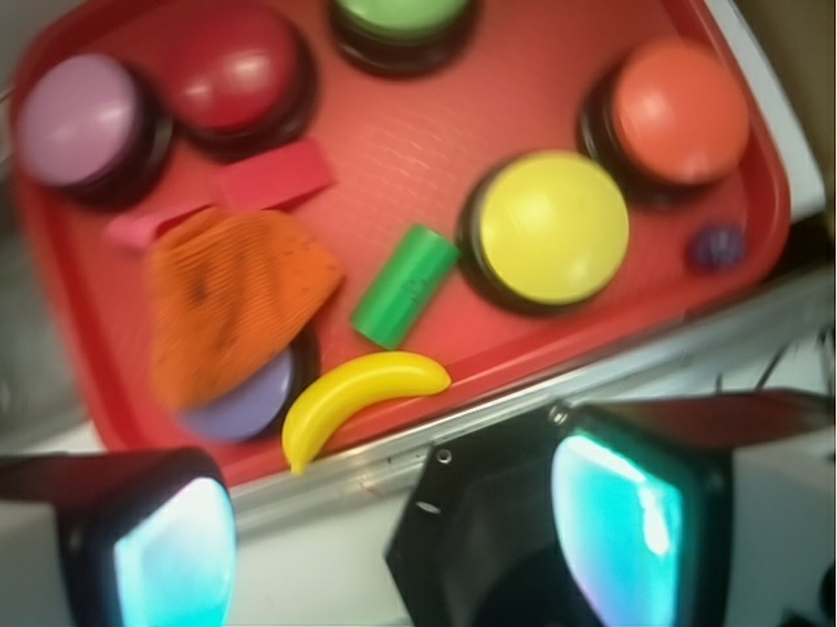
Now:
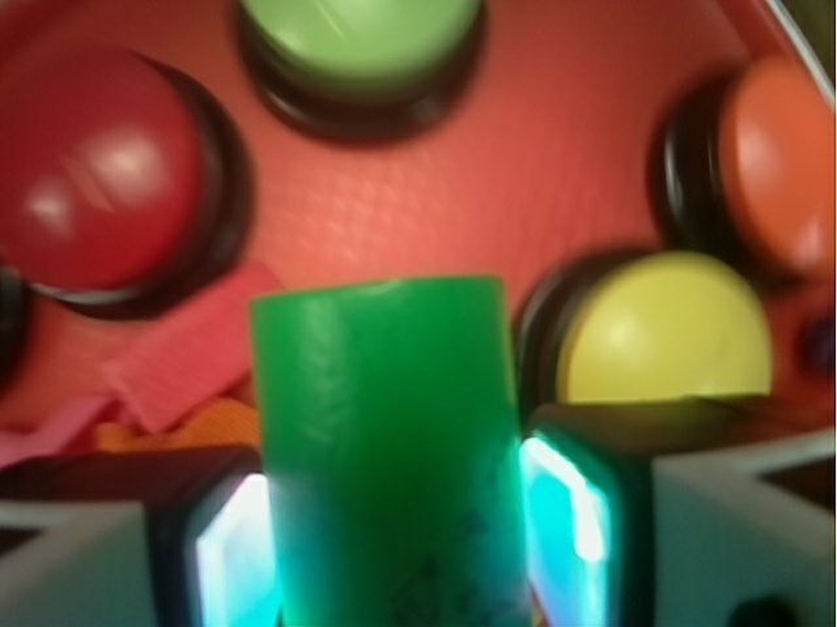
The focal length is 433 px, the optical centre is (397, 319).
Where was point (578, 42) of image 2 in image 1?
[547, 28]
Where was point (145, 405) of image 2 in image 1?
[234, 206]
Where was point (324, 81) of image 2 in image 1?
[370, 31]
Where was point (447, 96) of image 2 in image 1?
[451, 54]
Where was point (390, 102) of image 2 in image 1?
[409, 50]
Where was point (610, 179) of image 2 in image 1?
[553, 120]
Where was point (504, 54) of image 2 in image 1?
[493, 31]
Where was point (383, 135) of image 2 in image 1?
[405, 73]
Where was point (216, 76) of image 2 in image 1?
[309, 26]
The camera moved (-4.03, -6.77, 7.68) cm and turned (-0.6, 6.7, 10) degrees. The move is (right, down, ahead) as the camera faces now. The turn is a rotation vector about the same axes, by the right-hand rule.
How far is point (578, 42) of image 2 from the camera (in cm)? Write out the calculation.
In image 1: (547, 28)
Lens distortion: too large to triangulate
Depth by eye: about 15.1 cm
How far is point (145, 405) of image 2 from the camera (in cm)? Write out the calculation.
In image 1: (234, 206)
Lens distortion: small
With the camera's turn undone = (234, 206) rotated by (0.6, -6.7, -10) degrees = (154, 231)
Shift in y = 231 - 405 = -174 px
Pixels from centre = 231 - 319 = -88 px
Depth = (focal length * move down - pixels from centre * move ahead) / shift = (433 * (-6.77) - (-88) * 7.68) / (-174) = (-2931.41 - (-675.84)) / (-174) = -2255.57 / (-174) = 13.0 cm
